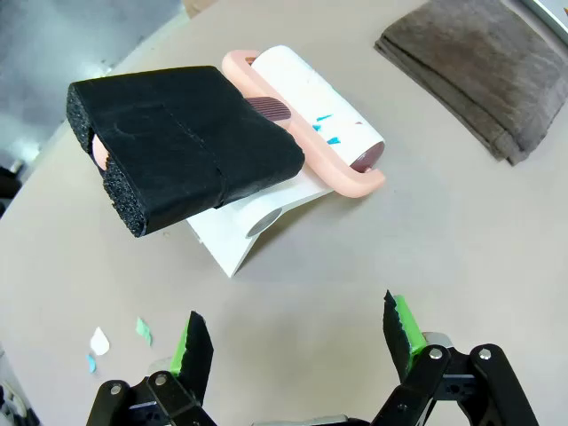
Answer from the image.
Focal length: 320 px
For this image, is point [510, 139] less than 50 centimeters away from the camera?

Yes

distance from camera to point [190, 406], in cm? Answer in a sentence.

Point [190, 406] sits 7.8 centimeters from the camera.

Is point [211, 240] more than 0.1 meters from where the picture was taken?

Yes

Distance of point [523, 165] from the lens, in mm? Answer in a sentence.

The distance between the lens and point [523, 165] is 225 millimeters.

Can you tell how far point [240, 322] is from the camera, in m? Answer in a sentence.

Measured from the camera, point [240, 322] is 0.240 meters away.

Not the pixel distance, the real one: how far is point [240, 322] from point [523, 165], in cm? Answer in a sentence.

The distance separating point [240, 322] and point [523, 165] is roughly 27.4 centimeters.

